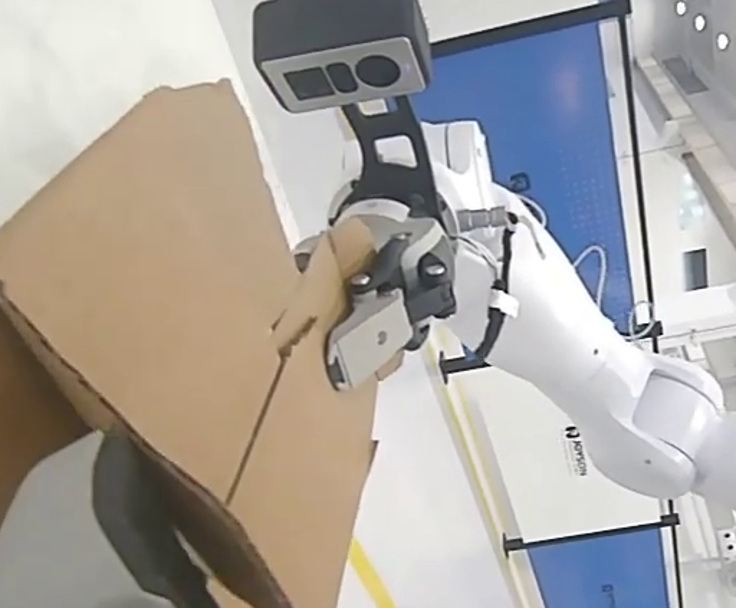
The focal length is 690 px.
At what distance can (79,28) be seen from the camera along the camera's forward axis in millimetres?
438

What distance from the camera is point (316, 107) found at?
32.6 cm

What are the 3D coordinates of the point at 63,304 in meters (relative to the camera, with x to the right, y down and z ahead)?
(-0.055, 0.001, 0.143)

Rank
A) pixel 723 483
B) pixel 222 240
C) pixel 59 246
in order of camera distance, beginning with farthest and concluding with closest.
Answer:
pixel 723 483
pixel 222 240
pixel 59 246

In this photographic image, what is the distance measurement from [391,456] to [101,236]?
2.651 meters

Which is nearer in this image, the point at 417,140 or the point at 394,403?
the point at 417,140

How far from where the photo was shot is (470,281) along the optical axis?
0.410 metres

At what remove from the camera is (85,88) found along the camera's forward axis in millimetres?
428

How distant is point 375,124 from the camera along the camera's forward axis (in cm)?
36.9

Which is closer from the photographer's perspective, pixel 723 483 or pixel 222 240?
pixel 222 240

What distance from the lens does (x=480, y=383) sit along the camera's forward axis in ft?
12.370

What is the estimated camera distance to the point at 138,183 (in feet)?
0.575

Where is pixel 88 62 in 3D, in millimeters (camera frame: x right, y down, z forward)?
(-146, -126, 438)

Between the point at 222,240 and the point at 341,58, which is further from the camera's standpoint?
the point at 341,58

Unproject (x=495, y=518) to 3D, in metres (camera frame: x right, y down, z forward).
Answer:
(0.726, 1.259, 3.963)

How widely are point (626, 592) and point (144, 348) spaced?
4.194 metres

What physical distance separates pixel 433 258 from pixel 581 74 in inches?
108.67

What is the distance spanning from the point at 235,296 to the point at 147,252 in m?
0.037

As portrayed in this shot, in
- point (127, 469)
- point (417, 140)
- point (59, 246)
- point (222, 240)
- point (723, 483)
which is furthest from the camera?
point (723, 483)

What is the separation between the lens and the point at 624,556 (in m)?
3.641

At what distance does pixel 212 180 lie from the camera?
0.682 feet

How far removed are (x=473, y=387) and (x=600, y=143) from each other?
1495 millimetres

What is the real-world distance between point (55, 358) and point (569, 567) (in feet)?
13.512
